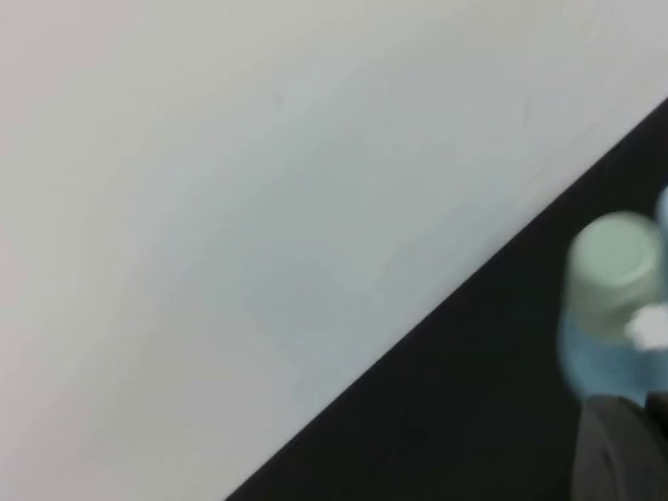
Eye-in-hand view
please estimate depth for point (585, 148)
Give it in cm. 71.0 centimetres.
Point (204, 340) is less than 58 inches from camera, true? Yes.
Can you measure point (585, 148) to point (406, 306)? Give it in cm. 23.0 centimetres.
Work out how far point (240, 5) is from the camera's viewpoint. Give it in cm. 42.1 centimetres.
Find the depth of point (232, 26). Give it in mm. 427 millimetres.
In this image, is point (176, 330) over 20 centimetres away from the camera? Yes.
